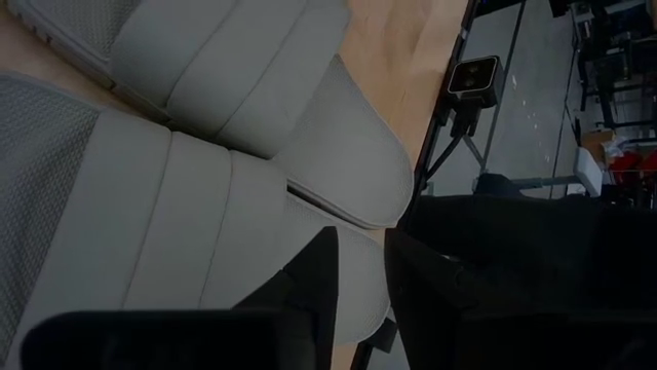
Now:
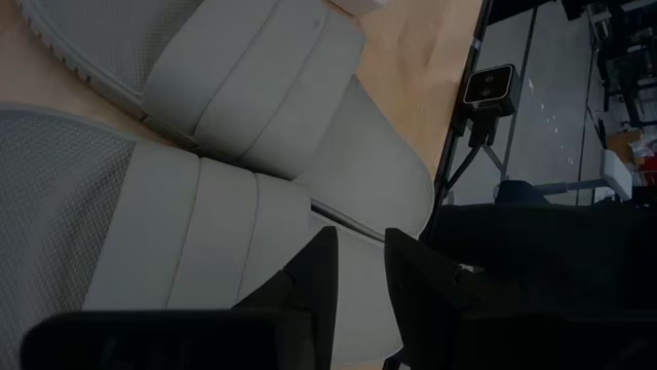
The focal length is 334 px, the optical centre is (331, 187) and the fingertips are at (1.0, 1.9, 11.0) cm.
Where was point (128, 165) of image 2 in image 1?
[90, 137]
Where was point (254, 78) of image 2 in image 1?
[231, 50]
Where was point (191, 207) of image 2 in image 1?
[159, 183]
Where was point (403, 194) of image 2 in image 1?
[383, 181]
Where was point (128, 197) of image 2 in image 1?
[90, 170]
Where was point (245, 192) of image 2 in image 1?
[218, 171]
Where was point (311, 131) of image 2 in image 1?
[290, 109]
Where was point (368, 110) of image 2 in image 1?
[350, 92]
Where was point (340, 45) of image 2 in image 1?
[323, 21]
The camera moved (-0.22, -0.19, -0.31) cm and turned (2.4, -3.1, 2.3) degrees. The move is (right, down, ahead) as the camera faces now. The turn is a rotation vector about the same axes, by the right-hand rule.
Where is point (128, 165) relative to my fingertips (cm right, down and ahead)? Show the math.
In image 1: (90, 137)
Lens distortion: small, but there's too little parallax to triangulate reliably
Depth by eye ≈ 11.4 cm
Right of the camera = (x - centre x) × depth / focal length = (128 - 331) × 11.4 / 334 = -6.9 cm
Down from the camera = (y - centre y) × depth / focal length = (165 - 187) × 11.4 / 334 = -0.8 cm
From the fingertips = (right, down, depth) - fingertips = (-6.9, -0.8, 11.4) - (1.0, 1.9, 11.0) = (-7.9, -2.7, 0.4) cm
Between the fingers? no
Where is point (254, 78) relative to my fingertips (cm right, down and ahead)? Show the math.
In image 1: (231, 50)
Lens distortion: small
With the camera's turn undone = (231, 50) rotated by (-2.4, 3.1, -2.3) degrees = (247, 72)
Disparity in x = 247 - 254 = -7 px, too small to triangulate
Depth by eye ≈ 14.0 cm
Right of the camera = (x - centre x) × depth / focal length = (254 - 331) × 14.0 / 334 = -3.2 cm
Down from the camera = (y - centre y) × depth / focal length = (78 - 187) × 14.0 / 334 = -4.6 cm
From the fingertips = (right, down, depth) - fingertips = (-3.2, -4.6, 14.0) - (1.0, 1.9, 11.0) = (-4.2, -6.5, 3.0) cm
Between the fingers? no
